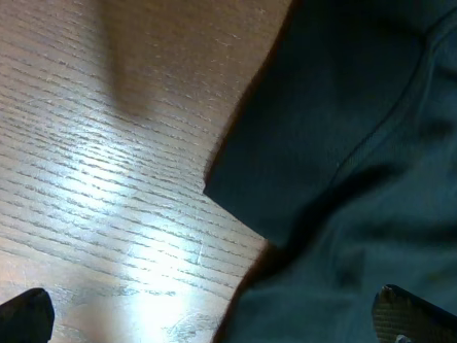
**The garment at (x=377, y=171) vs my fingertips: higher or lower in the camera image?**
higher

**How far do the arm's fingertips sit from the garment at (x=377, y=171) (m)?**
0.137

